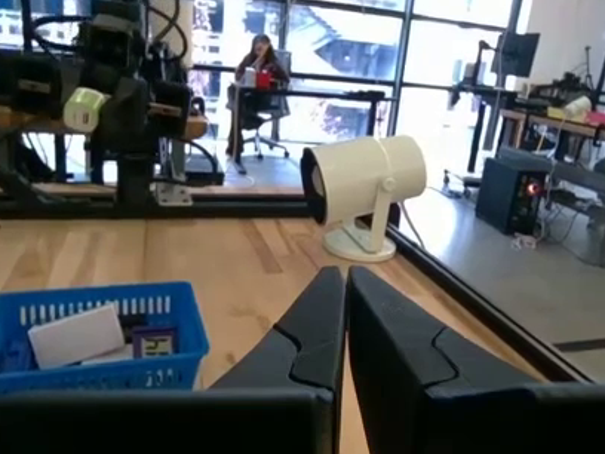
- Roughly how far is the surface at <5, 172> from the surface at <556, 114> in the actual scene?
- 340 centimeters.
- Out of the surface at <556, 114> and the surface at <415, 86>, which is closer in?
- The surface at <556, 114>.
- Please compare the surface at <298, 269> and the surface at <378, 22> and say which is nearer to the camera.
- The surface at <298, 269>.
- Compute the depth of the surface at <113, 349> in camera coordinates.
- 38 centimeters.
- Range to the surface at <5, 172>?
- 67 centimeters.
